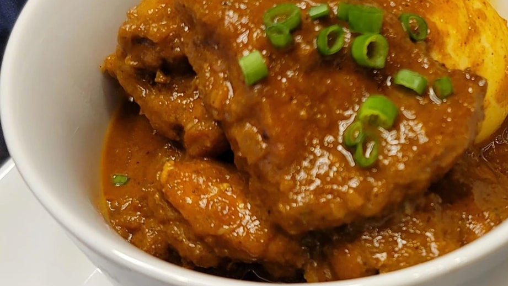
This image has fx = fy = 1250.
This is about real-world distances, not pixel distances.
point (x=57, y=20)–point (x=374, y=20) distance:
3 in.
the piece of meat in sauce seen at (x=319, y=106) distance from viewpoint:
12 in.
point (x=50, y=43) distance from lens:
13 in.
